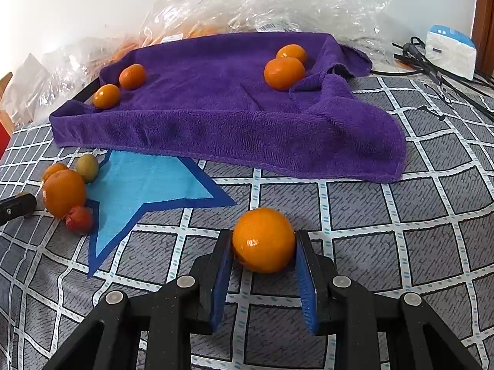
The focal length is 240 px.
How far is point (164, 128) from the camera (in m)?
0.165
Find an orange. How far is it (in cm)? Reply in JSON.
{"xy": [264, 240], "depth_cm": 10.1}
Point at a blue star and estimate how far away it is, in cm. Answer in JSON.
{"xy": [133, 184], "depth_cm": 16.7}
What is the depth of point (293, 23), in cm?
29.6
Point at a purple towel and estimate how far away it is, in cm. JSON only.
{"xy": [205, 101], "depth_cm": 22.2}
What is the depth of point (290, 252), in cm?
10.4
